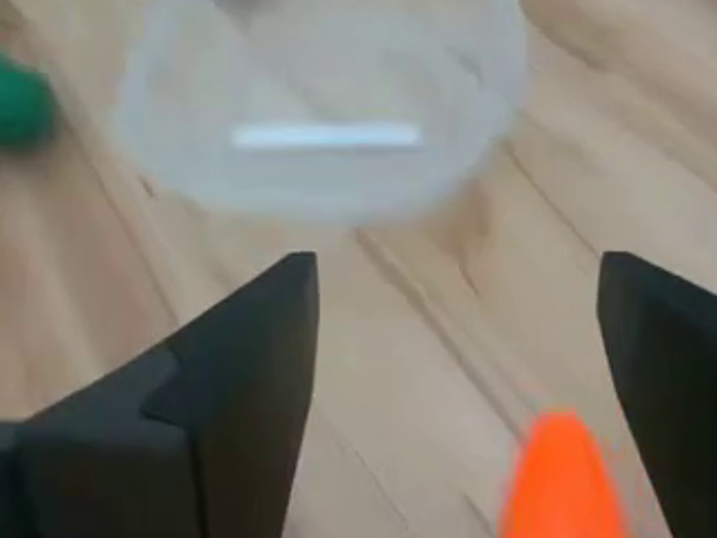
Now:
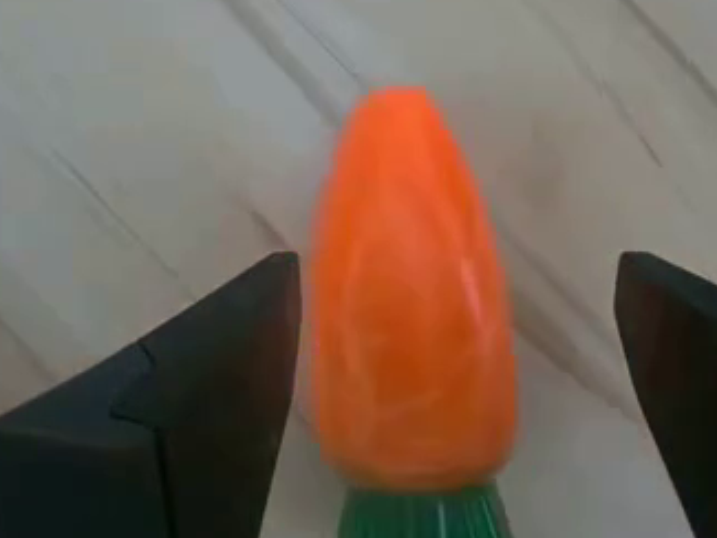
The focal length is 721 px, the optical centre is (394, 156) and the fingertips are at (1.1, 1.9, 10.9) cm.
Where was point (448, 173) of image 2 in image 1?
[593, 471]
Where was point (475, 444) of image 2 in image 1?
out of view
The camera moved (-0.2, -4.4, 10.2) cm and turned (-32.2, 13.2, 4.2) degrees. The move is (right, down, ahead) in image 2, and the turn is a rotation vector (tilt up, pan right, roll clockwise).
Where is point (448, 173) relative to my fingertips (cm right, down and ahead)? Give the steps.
In image 1: (593, 471)
Lens distortion: small
Corrected for the turn = (593, 471) rotated by (32.2, -13.2, -4.2) degrees = (416, 35)
Shift in y = 35 - 173 = -138 px
Pixels from centre = 35 - 156 = -121 px
Depth = (focal length * move down - pixels from centre * move ahead) / shift = (721 * (-4.4) - (-121) * 10.2) / (-138) = (-3172.4 - (-1234.2)) / (-138) = -1938.2 / (-138) = 14.0 cm
Right of the camera = (x - centre x) * depth / focal length = (448 - 394) * 14.0 / 721 = 1.0 cm
Down from the camera = (y - centre y) * depth / focal length = (173 - 156) * 14.0 / 721 = 0.3 cm
From the fingertips = (right, down, depth) - fingertips = (1.0, 0.3, 14.0) - (1.1, 1.9, 10.9) = (-0.1, -1.6, 3.1) cm
Would closing now pinch that exact spot? no
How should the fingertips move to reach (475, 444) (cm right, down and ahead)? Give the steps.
In image 1: out of view, so can't triangulate
Depth by eye ~ 12.1 cm
Right of the camera = (x - centre x) * depth / focal length = (475 - 394) * 12.1 / 721 = 1.4 cm
Down from the camera = (y - centre y) * depth / focal length = (444 - 156) * 12.1 / 721 = 4.8 cm
From the fingertips = (right, down, depth) - fingertips = (1.4, 4.8, 12.1) - (1.1, 1.9, 10.9) = (0.3, 2.9, 1.2) cm
Would closing now pinch that exact spot? no
